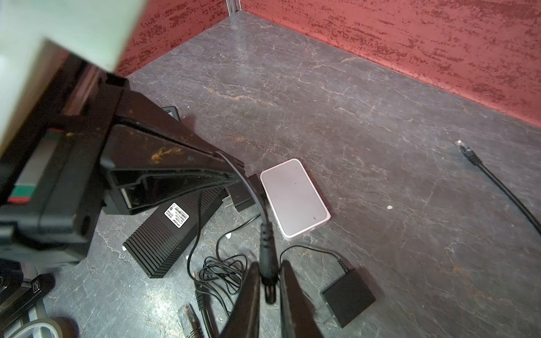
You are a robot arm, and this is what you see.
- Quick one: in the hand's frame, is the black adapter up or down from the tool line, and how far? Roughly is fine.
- That's 5 in down, gripper frame.
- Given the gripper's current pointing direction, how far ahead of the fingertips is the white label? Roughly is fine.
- Looks like 6 in.
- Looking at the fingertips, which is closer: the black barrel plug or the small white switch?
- It's the black barrel plug.
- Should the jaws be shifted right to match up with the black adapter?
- yep
